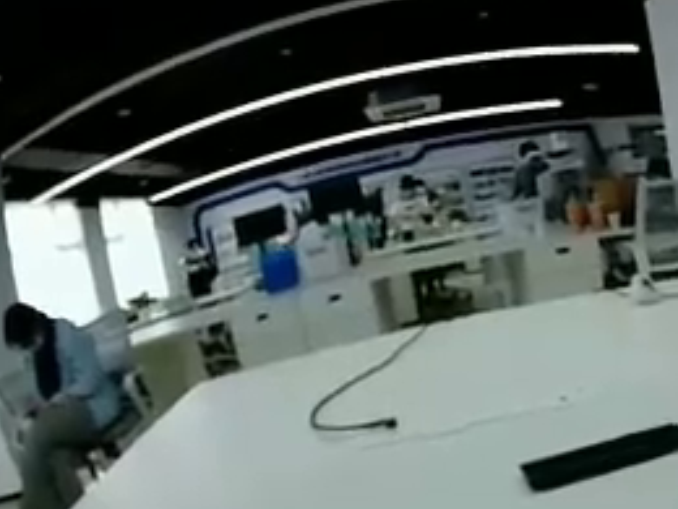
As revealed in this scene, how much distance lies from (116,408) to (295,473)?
6.933 feet

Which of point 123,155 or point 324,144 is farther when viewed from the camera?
point 324,144

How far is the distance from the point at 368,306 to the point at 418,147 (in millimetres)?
3013

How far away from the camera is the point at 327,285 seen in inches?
121.13

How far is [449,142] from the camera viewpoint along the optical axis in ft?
17.662

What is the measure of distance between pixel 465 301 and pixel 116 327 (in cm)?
284.2

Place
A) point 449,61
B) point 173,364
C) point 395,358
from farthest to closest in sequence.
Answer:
point 449,61 → point 173,364 → point 395,358

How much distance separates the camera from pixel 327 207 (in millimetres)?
5496

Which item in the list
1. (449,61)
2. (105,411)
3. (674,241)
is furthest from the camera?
(449,61)

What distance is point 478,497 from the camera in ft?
1.355

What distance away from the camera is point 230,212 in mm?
5811

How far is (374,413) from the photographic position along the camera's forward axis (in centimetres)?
69.5

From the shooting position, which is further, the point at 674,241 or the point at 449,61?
the point at 449,61

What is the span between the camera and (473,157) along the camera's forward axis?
5.308 m

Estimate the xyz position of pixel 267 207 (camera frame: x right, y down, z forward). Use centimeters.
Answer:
(-74.0, -48.8, 558.2)

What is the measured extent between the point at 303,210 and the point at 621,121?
3283 millimetres

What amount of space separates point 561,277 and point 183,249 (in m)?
4.263

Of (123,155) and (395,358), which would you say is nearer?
(395,358)

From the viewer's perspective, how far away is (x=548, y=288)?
8.923ft

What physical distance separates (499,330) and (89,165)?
515.3cm

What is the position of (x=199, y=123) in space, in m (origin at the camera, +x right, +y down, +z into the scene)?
(-1.361, -1.245, 5.003)

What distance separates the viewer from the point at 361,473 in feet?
1.730

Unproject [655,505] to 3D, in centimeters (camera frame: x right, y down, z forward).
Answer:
(22.3, 17.7, 31.7)
